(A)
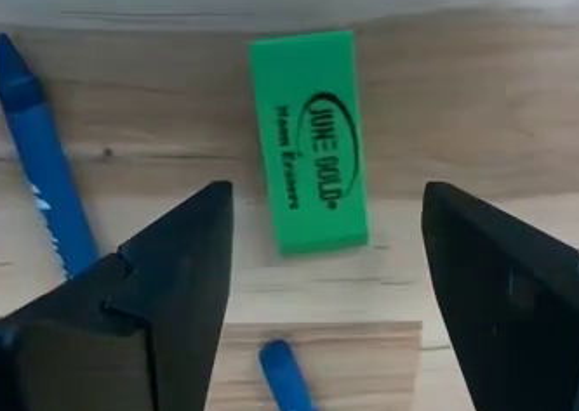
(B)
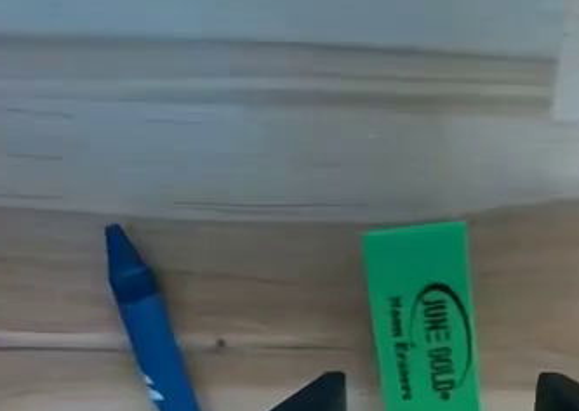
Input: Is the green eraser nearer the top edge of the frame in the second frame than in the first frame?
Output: no
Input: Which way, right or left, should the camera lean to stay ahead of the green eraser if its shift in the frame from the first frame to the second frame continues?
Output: right
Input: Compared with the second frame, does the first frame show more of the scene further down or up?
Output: down
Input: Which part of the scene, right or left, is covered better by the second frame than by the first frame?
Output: left
